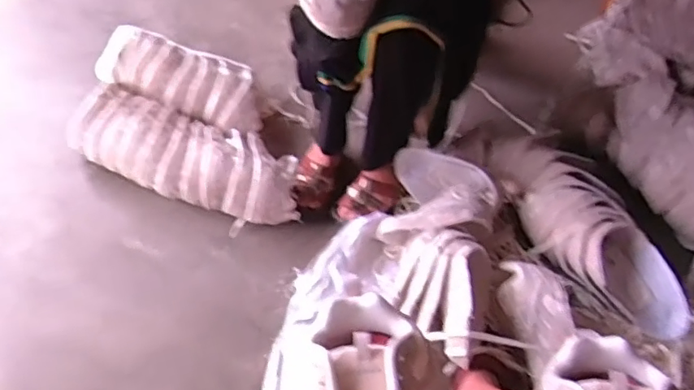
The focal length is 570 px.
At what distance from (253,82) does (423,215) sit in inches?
21.05

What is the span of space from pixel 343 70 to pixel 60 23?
1146 mm

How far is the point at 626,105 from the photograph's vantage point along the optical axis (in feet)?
4.47

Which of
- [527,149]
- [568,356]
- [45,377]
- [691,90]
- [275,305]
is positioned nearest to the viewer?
[568,356]

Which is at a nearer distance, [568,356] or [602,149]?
[568,356]

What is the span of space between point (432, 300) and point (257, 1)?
3.701 ft

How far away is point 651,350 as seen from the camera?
1.09 meters

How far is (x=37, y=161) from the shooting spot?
1.36m

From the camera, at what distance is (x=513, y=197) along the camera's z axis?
1.30 metres

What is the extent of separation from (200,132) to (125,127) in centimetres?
15.3

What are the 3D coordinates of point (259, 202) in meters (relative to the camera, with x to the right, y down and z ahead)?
(-0.182, 0.016, 1.187)

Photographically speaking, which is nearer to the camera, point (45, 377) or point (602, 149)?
point (45, 377)

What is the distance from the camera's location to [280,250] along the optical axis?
1235 millimetres

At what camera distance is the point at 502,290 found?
1071 mm

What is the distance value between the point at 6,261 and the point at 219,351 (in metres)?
0.48

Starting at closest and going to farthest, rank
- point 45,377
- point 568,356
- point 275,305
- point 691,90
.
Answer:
point 568,356 < point 45,377 < point 275,305 < point 691,90

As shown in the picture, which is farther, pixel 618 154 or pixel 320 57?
pixel 618 154

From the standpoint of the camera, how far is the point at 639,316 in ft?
3.89

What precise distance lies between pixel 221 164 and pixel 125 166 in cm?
21.9

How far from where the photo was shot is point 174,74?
1357 millimetres

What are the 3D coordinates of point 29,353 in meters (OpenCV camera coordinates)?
(-0.562, 0.280, 1.010)

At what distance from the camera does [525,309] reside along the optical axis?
3.329 ft

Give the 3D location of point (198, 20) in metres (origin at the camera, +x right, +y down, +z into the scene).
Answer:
(-0.438, -0.514, 1.683)
